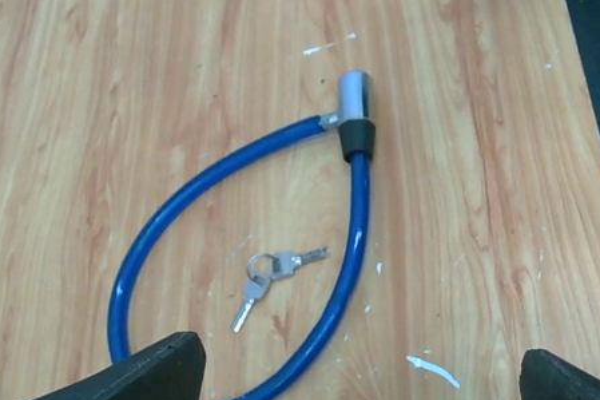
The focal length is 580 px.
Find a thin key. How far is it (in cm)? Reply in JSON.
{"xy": [258, 282], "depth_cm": 37.6}
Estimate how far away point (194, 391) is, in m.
0.157
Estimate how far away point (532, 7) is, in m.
0.378
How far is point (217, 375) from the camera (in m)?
0.364
